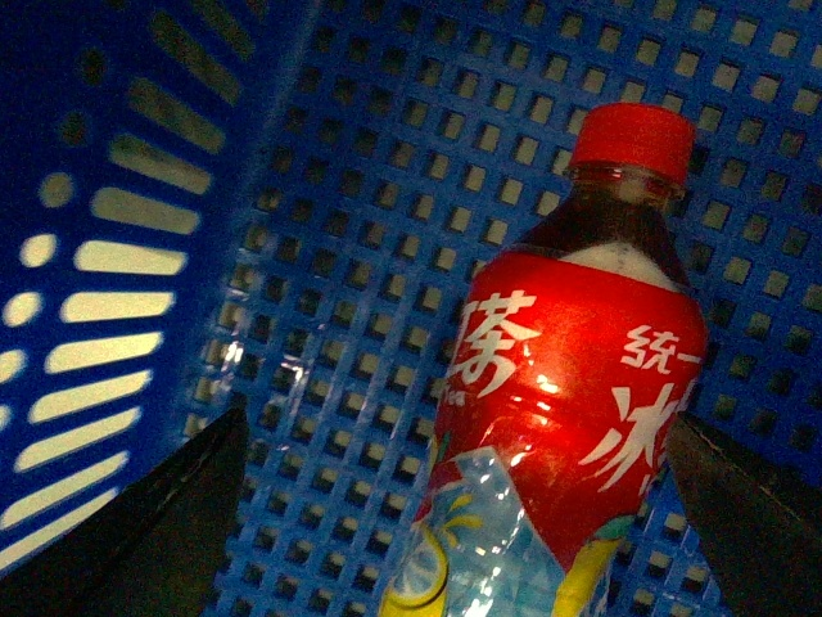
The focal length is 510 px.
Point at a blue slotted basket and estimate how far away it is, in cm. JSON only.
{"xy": [298, 174], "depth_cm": 18.1}
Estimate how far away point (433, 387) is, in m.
0.180
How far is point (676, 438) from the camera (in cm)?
9.8
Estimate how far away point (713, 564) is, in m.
0.088
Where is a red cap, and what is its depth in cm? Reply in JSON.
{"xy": [626, 134], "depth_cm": 13.6}
